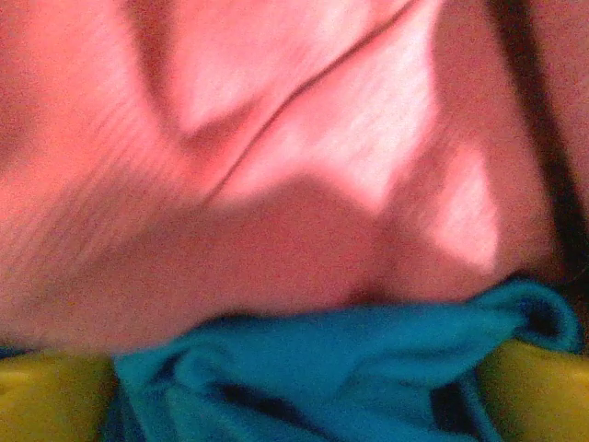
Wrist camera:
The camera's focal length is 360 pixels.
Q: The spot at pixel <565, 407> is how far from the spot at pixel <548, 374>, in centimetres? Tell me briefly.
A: Straight-line distance, the spot at pixel <548, 374> to the spot at pixel <565, 407>: 0.7 centimetres.
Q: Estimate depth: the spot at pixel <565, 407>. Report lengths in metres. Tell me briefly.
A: In this image, the depth of the spot at pixel <565, 407> is roughly 0.064 metres.
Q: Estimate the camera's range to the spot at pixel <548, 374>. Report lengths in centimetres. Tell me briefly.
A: The spot at pixel <548, 374> appears at a camera distance of 7.0 centimetres.
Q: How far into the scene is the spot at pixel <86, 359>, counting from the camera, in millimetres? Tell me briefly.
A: The z-distance from the camera to the spot at pixel <86, 359> is 79 millimetres.
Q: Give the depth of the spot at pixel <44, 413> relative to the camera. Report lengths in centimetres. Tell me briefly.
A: The z-distance from the camera to the spot at pixel <44, 413> is 6.7 centimetres.
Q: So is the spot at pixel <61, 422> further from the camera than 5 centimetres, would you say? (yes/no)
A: Yes.
